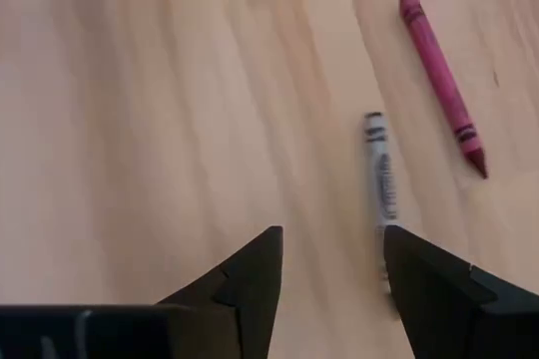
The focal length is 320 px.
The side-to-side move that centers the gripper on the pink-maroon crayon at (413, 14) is 4.1 centimetres right.
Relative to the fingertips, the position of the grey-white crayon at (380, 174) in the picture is higher.
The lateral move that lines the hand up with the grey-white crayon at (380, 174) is 2.4 centimetres right.
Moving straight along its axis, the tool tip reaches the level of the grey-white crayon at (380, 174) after 4.7 centimetres.
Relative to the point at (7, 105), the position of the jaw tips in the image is lower.
